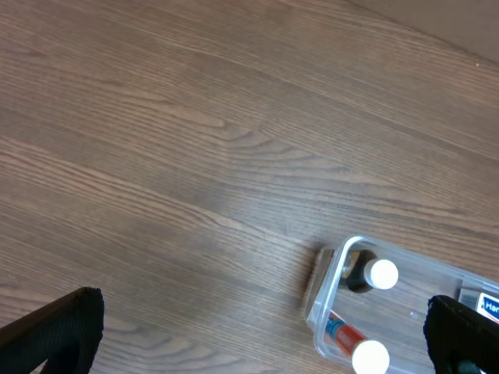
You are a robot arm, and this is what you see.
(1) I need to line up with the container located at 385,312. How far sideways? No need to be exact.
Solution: Probably 17 cm right.
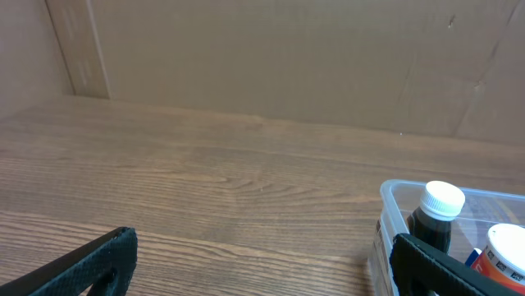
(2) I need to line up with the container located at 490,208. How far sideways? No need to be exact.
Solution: Probably 22 cm right.
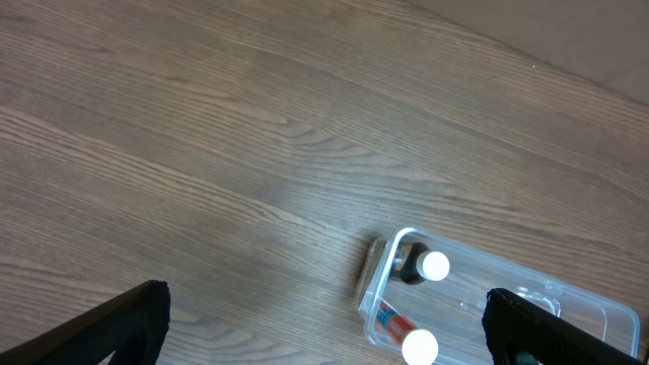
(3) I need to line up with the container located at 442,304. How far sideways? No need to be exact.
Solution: Probably 16 cm right.
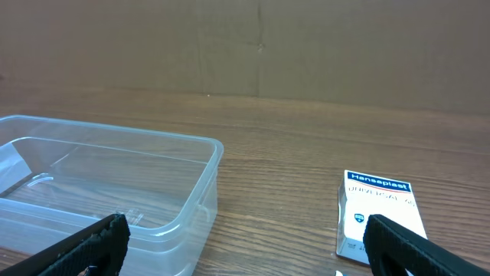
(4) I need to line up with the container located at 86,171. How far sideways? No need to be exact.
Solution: Probably 23 cm left.
